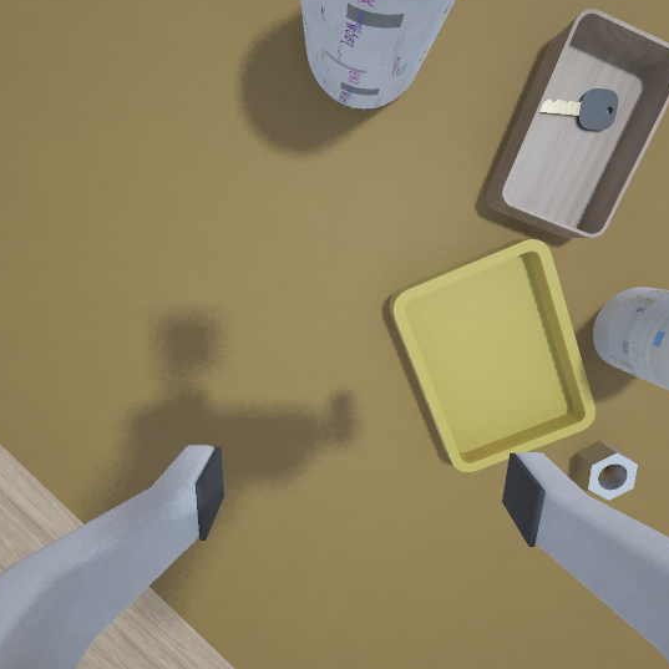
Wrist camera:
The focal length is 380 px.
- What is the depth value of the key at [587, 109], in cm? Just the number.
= 22.0
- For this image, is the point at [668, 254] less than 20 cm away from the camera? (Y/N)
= N
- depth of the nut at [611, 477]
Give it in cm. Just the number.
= 27.6
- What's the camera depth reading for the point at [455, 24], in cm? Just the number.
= 21.4
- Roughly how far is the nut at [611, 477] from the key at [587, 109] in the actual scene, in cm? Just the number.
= 24.7
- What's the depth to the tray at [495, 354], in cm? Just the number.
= 25.7
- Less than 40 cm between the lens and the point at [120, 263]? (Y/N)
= Y
